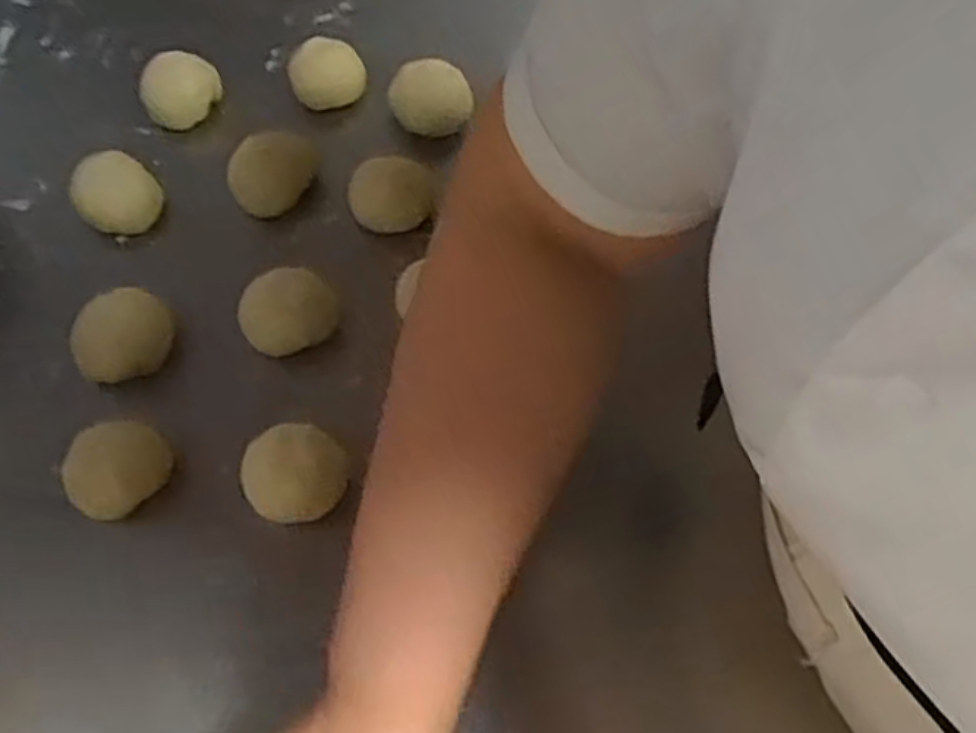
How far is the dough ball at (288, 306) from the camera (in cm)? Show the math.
Endpoints: (237, 312), (339, 312)
True size: about 6.3 cm
Size in the image = 339 - 237 = 102 px
Focal length: about 890 px
Distance from the camera = focal length * true size / size in the image = 890 * 6.3 / 102 = 55.0 cm
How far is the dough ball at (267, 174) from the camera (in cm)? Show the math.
Endpoints: (226, 170), (317, 170)
True size: about 6.2 cm
Size in the image = 317 - 226 = 91 px
Distance from the camera = focal length * true size / size in the image = 890 * 6.2 / 91 = 60.6 cm
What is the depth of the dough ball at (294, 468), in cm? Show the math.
Endpoints: (239, 473), (350, 473)
True size: about 6.1 cm
Size in the image = 350 - 239 = 111 px
Distance from the camera = focal length * true size / size in the image = 890 * 6.1 / 111 = 48.9 cm
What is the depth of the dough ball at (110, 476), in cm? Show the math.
Endpoints: (59, 470), (172, 470)
True size: about 6.2 cm
Size in the image = 172 - 59 = 113 px
Distance from the camera = focal length * true size / size in the image = 890 * 6.2 / 113 = 48.8 cm
